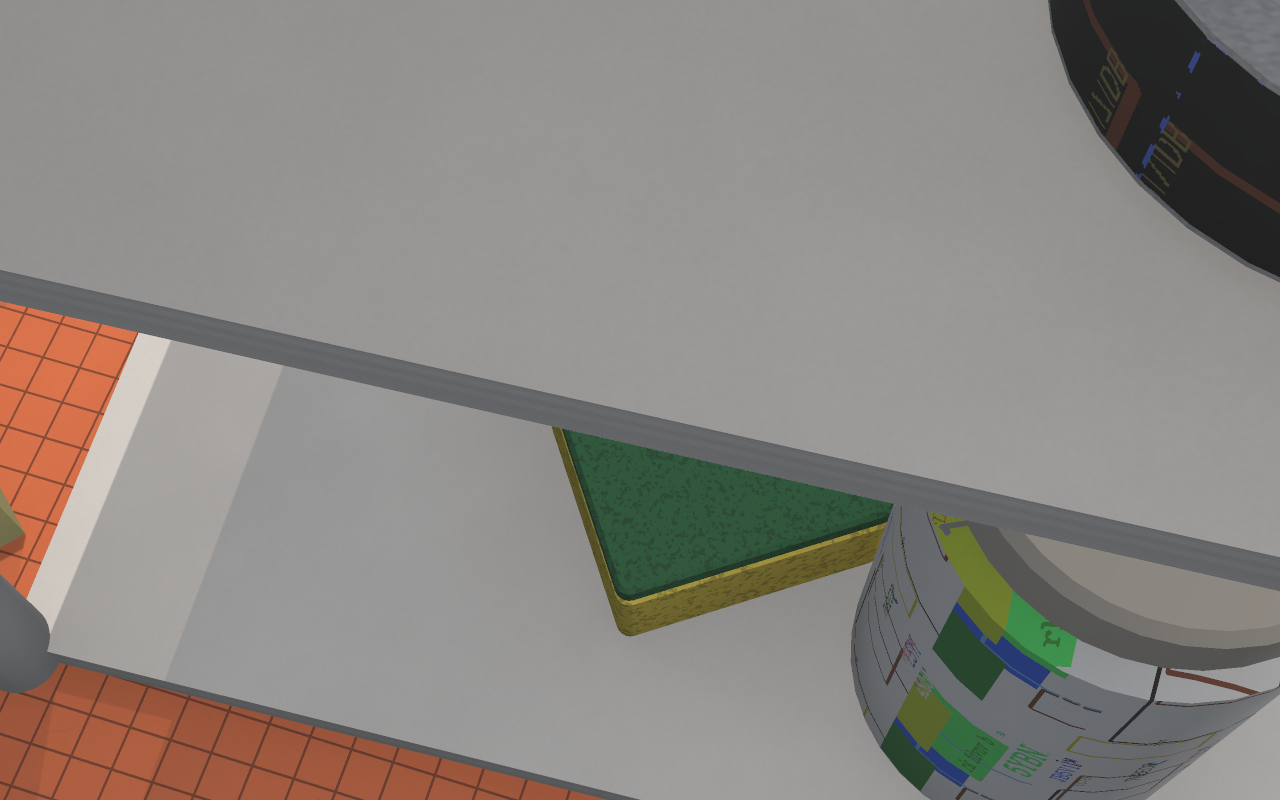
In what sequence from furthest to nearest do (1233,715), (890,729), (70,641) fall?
(70,641) → (890,729) → (1233,715)

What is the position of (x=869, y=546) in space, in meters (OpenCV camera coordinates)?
(0.050, 0.032, 0.366)

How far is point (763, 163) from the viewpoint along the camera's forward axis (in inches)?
7.60

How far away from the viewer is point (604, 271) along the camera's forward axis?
187 millimetres

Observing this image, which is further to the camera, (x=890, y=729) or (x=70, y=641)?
(x=70, y=641)

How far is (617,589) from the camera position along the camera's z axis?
0.345 metres

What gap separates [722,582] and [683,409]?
18.1 cm

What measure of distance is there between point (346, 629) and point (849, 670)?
0.365 ft

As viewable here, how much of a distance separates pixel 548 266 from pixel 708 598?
187mm

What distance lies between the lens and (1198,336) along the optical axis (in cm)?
18.3

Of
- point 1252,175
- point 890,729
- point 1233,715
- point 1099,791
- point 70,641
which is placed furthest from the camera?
point 70,641

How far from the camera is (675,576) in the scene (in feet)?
1.133

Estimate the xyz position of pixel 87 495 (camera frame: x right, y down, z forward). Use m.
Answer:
(-0.127, 0.022, 0.387)

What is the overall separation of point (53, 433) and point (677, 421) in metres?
0.266

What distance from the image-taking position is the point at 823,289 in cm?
18.6

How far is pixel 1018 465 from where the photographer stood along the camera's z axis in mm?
177

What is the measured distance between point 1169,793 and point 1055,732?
0.306 feet

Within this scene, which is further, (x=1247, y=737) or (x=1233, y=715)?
(x=1247, y=737)

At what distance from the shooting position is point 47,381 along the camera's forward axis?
0.409 metres

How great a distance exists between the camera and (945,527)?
26.4 cm

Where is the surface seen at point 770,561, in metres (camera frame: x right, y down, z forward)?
(0.027, 0.034, 0.355)

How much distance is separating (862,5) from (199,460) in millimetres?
236
